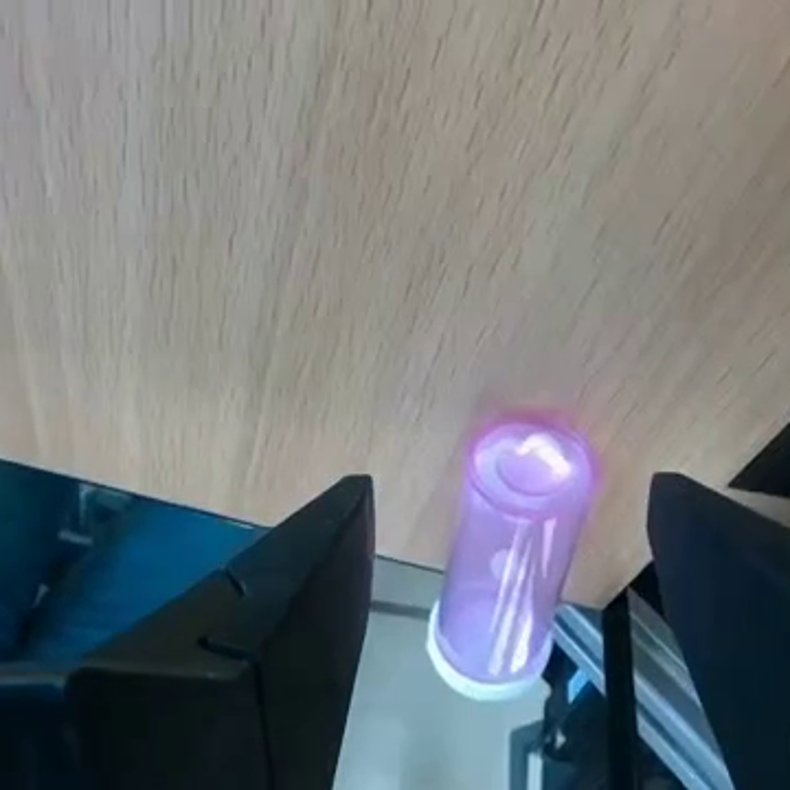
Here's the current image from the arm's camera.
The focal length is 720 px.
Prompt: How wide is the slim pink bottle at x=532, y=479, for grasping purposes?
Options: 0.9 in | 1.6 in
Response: 0.9 in

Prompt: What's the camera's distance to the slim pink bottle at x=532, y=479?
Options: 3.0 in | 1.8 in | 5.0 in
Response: 5.0 in

